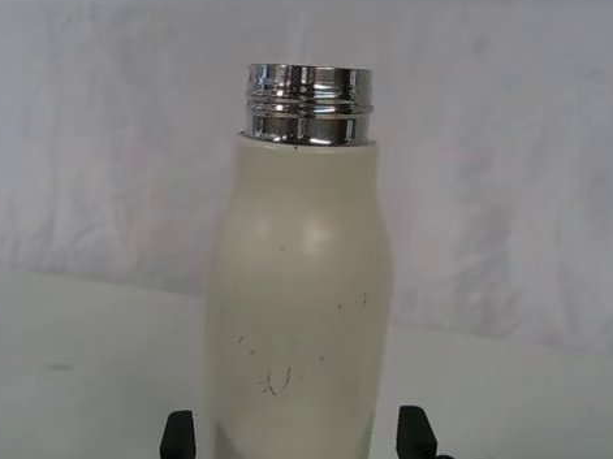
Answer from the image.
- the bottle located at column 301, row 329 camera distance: 138 mm.
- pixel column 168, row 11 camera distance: 525 mm.
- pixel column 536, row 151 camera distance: 502 mm.
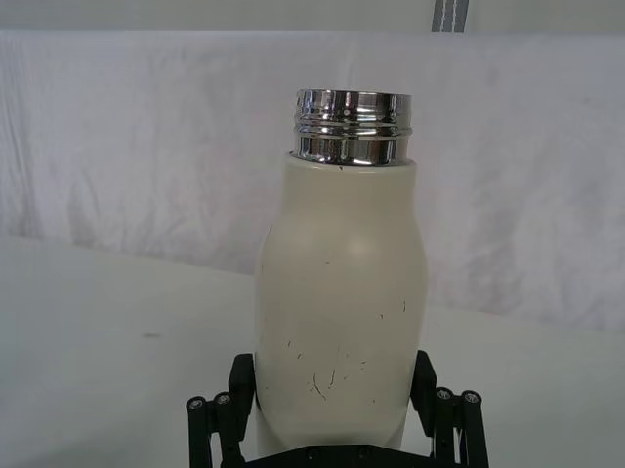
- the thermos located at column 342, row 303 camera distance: 120 mm.
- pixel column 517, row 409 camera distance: 305 mm.
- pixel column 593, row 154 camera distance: 430 mm.
